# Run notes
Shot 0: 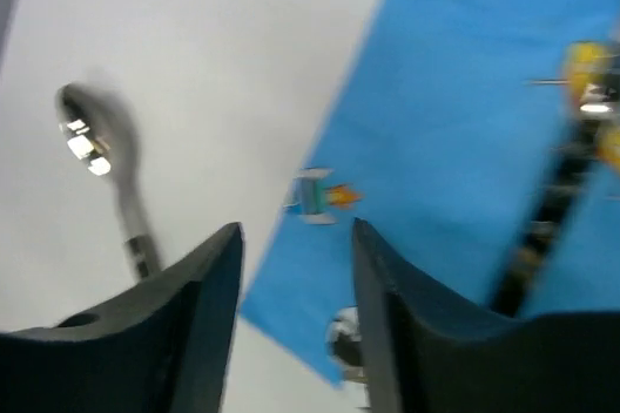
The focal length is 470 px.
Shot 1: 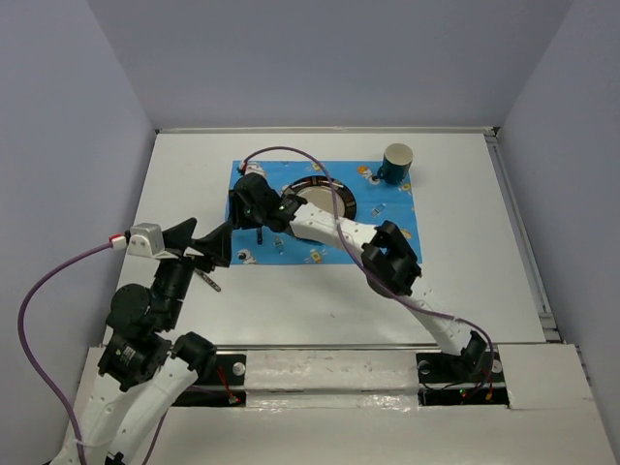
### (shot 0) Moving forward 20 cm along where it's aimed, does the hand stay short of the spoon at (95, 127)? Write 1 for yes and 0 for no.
0

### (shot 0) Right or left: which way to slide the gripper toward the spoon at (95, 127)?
left

